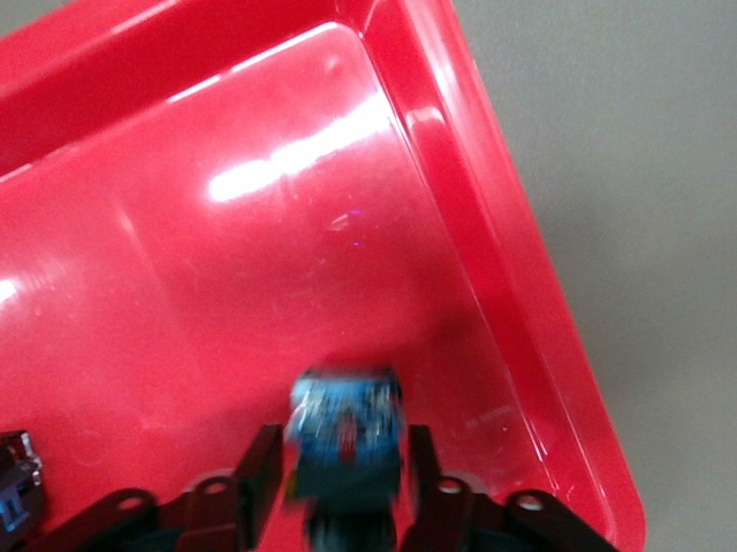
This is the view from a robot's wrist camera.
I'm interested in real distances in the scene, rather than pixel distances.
Euclidean the spot at (x=303, y=270)–the spot at (x=469, y=454): 10.3 cm.
which nearer the spot at (x=469, y=454) vs the spot at (x=259, y=520): The spot at (x=259, y=520).
est. distance the spot at (x=27, y=64) to the spot at (x=595, y=21): 18.8 cm.
straight-line distance the spot at (x=351, y=321) to the spot at (x=259, y=520): 7.5 cm.
the spot at (x=255, y=504) z-depth: 12.5 cm.
viewer distance to the spot at (x=27, y=64): 13.4 cm.
depth to the spot at (x=595, y=21): 15.8 cm.
the spot at (x=351, y=321) z distance from camera: 17.6 cm.
